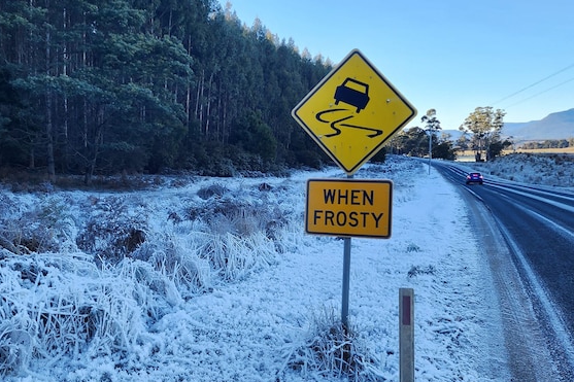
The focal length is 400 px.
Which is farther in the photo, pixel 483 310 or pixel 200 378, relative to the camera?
pixel 483 310

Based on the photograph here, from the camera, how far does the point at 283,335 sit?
388 centimetres

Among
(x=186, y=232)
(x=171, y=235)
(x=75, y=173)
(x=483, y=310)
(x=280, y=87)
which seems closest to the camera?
(x=483, y=310)

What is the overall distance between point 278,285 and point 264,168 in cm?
4068

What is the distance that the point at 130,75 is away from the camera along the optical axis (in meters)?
24.2

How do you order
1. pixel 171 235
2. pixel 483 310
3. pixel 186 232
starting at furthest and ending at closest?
pixel 186 232 > pixel 171 235 > pixel 483 310

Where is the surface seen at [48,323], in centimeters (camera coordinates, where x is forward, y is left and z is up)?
(331, 211, -118)

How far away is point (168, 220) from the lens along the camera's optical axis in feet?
34.1

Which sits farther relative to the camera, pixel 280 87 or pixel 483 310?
pixel 280 87

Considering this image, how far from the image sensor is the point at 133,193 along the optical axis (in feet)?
66.5

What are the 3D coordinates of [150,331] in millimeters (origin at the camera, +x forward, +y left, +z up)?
(3924, 1409, -1448)

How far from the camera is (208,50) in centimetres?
4609

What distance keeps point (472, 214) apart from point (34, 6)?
83.6 ft

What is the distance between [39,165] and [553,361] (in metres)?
27.6

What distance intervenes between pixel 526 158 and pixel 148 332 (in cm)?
6710

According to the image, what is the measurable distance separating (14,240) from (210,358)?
11.1 ft

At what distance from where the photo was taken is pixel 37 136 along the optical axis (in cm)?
2197

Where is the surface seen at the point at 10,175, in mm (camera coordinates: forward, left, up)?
(19195, 13884, 761)

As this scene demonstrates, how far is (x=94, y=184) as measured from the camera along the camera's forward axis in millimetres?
22039

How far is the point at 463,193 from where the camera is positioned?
2573 centimetres

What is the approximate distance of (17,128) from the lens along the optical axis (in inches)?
840

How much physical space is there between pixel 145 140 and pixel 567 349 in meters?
27.7

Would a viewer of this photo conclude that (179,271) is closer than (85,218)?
Yes
